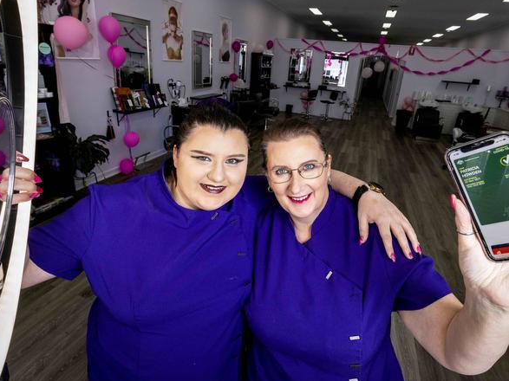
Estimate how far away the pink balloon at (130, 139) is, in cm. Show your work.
Edge pixels: (131, 130), (131, 148)
True size ≈ 27.1 cm
Apparent size = 148 − 130 = 18 px
Focal length ≈ 300 px
Distance from the camera = focal length × true size ÷ apparent size = 300 × 27.1 ÷ 18 = 451.7 cm
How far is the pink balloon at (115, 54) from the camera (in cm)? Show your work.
Edge pixels: (116, 43), (116, 68)
True size ≈ 35.1 cm
Apparent size = 68 − 43 = 25 px
Distance from the camera = focal length × true size ÷ apparent size = 300 × 35.1 ÷ 25 = 421.2 cm
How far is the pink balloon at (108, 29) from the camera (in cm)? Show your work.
Edge pixels: (110, 14), (110, 43)
True size ≈ 38.3 cm
Apparent size = 43 − 14 = 29 px
Distance from the camera = focal length × true size ÷ apparent size = 300 × 38.3 ÷ 29 = 396.2 cm
